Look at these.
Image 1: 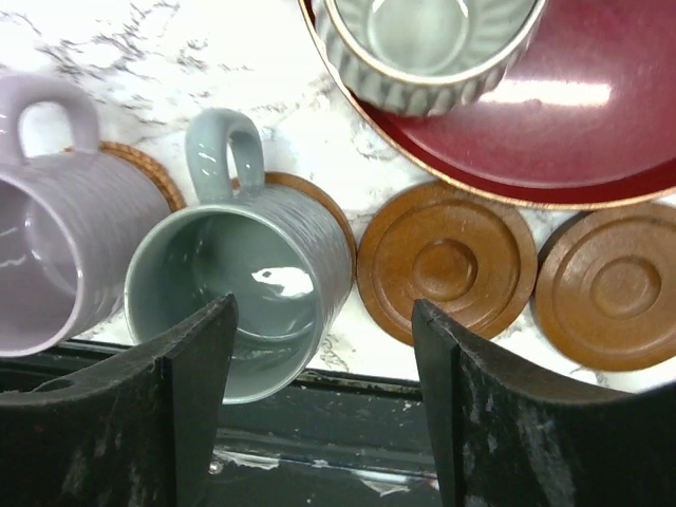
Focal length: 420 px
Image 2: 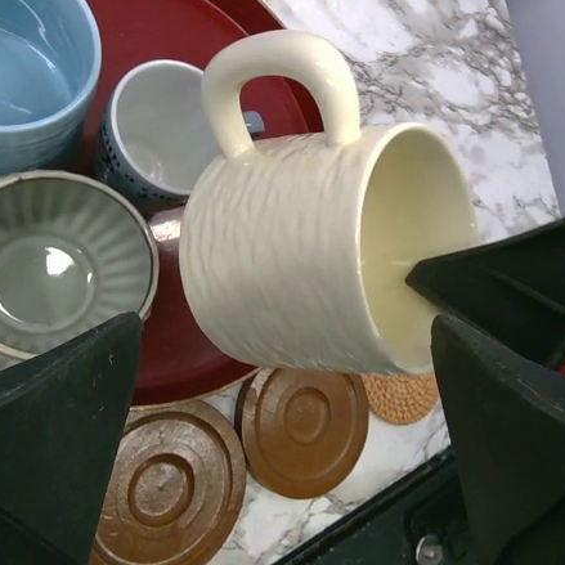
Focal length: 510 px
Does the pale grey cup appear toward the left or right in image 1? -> Left.
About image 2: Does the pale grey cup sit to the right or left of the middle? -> Left.
